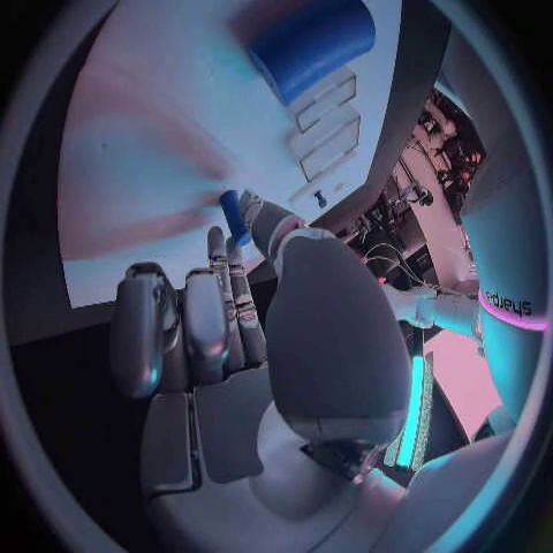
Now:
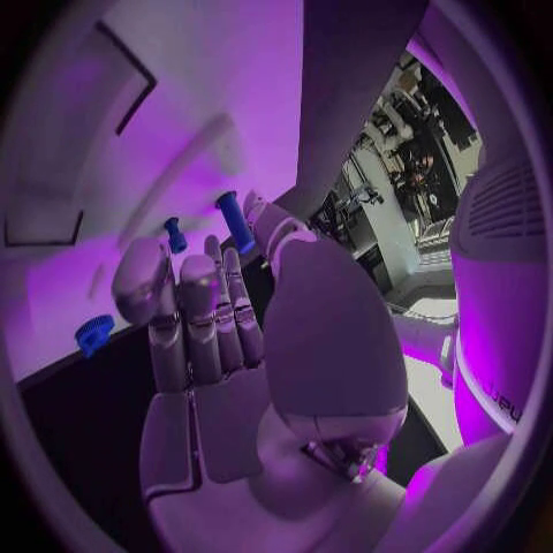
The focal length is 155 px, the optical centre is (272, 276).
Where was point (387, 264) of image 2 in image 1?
[436, 267]
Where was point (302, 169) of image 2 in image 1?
[370, 173]
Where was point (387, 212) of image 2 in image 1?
[436, 213]
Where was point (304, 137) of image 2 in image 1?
[375, 156]
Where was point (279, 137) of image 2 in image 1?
[365, 157]
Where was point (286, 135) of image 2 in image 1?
[368, 156]
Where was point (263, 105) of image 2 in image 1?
[364, 145]
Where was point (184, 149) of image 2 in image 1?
[338, 160]
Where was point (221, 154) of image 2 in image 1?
[346, 165]
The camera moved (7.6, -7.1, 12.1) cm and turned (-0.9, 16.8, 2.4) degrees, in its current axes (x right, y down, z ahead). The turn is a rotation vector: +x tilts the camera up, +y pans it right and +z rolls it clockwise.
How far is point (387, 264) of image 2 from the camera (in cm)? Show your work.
Match in image 1: (436, 267)
Lens distortion: too large to triangulate
Estimated depth ~ 250.3 cm
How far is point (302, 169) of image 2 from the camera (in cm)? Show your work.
Match in image 1: (370, 173)
Lens distortion: too large to triangulate
Estimated depth ~ 19.1 cm
